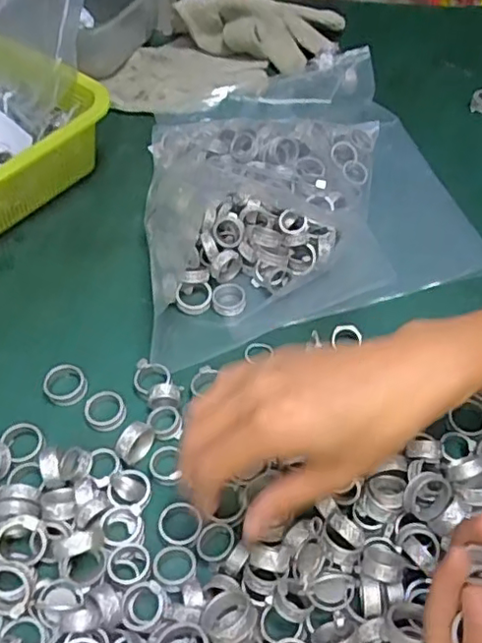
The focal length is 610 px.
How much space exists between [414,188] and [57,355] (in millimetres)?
345

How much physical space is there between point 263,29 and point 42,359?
450mm

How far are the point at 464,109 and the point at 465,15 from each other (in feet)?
0.575

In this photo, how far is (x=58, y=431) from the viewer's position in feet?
1.376

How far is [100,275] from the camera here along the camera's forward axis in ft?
1.636

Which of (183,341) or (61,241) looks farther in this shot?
(61,241)

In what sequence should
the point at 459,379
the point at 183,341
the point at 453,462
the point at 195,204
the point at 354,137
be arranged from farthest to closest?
1. the point at 354,137
2. the point at 195,204
3. the point at 183,341
4. the point at 453,462
5. the point at 459,379

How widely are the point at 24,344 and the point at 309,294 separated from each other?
220 mm

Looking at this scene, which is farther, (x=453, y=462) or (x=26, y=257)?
(x=26, y=257)

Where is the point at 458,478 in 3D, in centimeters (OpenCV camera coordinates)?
(12.9, 9.3, 34.8)

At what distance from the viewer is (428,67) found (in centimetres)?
66.0

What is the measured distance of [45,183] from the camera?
538 mm

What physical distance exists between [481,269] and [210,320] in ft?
0.719

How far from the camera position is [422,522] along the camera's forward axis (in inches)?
13.34

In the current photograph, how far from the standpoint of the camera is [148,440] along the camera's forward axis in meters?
0.398

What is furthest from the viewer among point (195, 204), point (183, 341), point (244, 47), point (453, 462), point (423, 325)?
point (244, 47)

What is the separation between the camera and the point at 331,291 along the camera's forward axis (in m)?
0.469

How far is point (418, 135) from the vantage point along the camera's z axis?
58.5 cm

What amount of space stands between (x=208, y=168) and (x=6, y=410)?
255mm

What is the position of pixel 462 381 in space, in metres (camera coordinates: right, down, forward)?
(0.100, 0.027, 0.266)

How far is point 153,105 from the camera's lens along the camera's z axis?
64.1 centimetres

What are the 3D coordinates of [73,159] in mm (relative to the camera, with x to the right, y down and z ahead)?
(-144, -139, 546)

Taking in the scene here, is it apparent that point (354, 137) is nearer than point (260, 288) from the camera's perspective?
No
